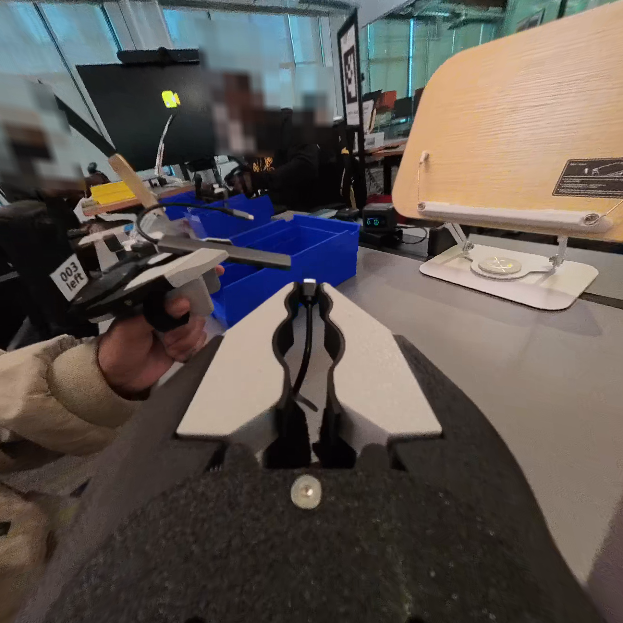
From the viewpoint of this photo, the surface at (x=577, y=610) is 4.0 centimetres away.
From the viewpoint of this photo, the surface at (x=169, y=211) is 145.2 centimetres away.
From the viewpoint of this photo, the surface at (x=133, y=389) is 28.6 centimetres away.
